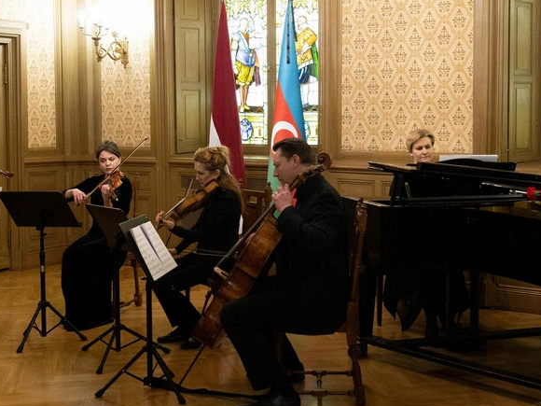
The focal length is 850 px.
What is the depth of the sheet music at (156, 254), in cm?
439.5
